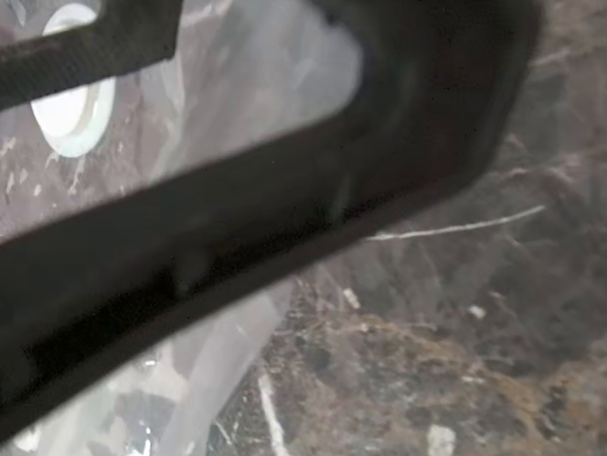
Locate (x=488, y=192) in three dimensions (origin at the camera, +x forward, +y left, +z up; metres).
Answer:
(0.183, -0.043, 0.007)

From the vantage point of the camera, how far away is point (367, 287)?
19.4cm

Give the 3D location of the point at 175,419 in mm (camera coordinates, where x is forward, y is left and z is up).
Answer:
(222, 47, -67)

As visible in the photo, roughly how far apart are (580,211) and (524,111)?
1.09 inches

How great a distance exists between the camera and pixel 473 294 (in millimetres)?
179

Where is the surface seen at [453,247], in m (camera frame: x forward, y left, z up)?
(0.184, -0.036, -0.006)

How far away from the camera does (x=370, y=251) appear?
7.71 inches

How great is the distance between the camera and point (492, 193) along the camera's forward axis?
18.2cm

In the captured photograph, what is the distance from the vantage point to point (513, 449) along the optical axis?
167 mm

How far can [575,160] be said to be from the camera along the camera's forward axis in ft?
0.573

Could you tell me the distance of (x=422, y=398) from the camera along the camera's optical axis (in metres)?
0.179

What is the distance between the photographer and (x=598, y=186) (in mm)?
171

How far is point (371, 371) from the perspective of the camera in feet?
0.618
